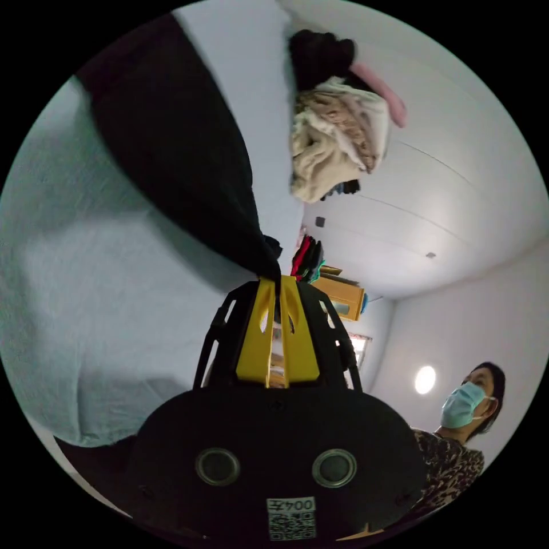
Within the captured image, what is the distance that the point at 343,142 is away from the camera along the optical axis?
0.443 metres

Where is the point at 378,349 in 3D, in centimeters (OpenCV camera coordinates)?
(221.1, 151.3, 296.9)

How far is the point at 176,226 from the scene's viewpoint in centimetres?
19.4

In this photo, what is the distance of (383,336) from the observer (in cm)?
297.4

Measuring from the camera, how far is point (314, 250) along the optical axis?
1.787 m

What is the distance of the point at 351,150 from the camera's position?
47.1 centimetres

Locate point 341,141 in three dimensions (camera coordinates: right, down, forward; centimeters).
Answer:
(23.7, -51.5, 44.0)

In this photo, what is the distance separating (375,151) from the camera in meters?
0.421

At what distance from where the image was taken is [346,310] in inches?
107.82

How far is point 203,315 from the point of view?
313mm

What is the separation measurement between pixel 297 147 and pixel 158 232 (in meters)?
0.581

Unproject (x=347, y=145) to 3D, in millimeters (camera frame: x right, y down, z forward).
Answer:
(264, -511, 452)

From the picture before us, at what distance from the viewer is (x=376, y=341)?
301.6 cm

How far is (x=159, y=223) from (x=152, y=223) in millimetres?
11
